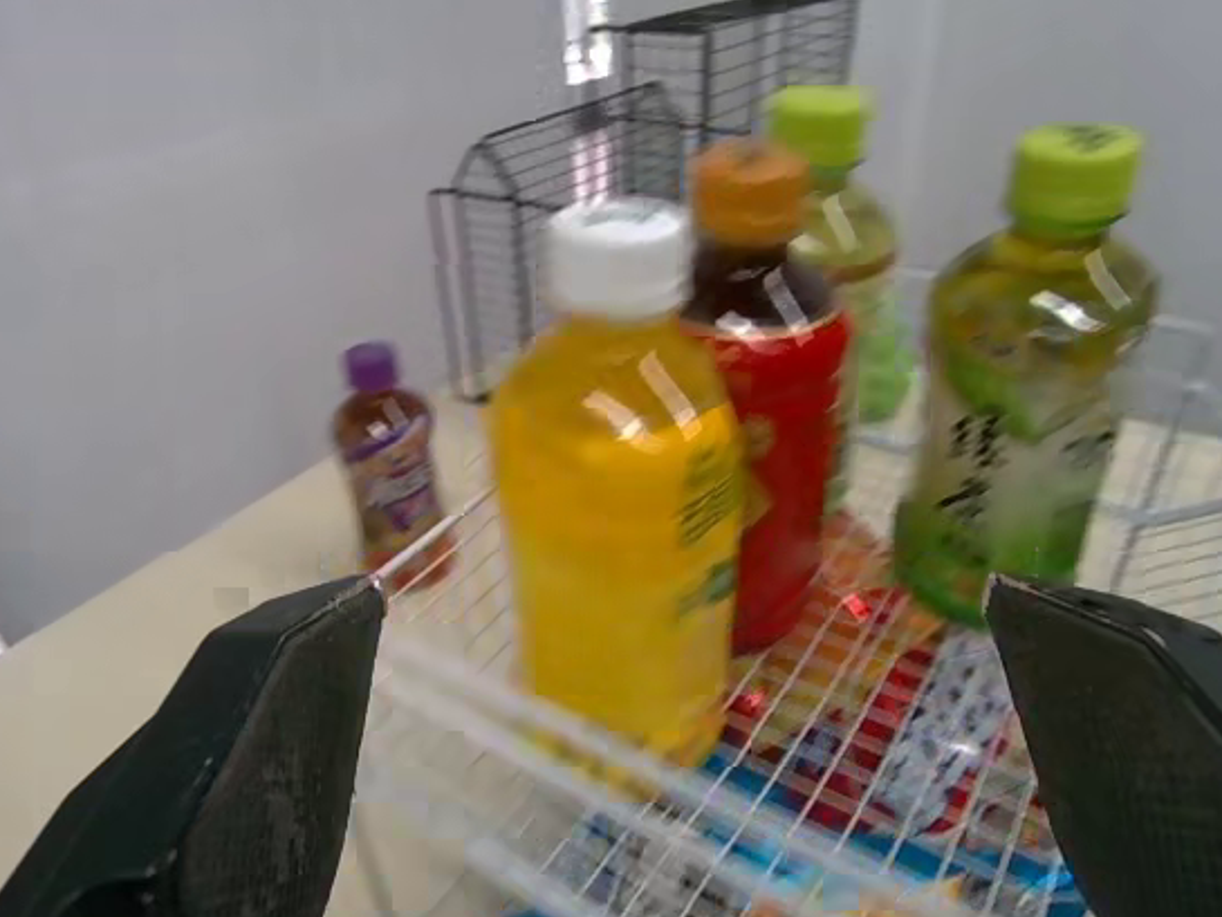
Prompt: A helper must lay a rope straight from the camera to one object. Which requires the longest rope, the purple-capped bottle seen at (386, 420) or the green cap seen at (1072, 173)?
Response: the purple-capped bottle

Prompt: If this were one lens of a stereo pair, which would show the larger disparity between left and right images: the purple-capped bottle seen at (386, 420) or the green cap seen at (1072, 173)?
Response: the green cap

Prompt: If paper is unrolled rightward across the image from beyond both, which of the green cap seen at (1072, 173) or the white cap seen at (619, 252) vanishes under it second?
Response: the green cap

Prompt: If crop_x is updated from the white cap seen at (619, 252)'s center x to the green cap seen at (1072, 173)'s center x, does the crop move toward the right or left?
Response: right

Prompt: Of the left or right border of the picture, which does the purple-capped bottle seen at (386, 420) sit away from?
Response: right

